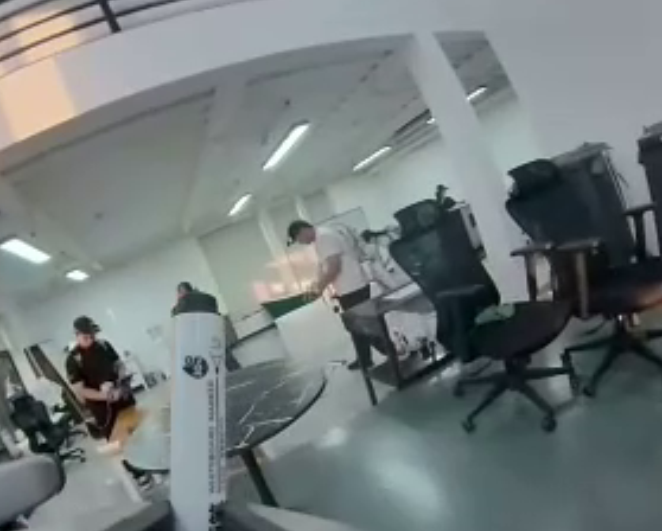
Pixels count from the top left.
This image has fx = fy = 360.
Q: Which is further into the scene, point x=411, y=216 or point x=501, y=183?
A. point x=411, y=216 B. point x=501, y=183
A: B
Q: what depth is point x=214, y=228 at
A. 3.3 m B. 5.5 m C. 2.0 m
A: B
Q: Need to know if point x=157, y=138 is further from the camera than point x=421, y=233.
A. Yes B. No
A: A
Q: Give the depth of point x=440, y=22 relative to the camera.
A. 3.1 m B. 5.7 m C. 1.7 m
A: A
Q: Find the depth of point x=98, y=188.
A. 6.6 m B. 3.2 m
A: B
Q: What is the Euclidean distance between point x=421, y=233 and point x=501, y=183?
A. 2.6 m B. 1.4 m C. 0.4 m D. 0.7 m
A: B
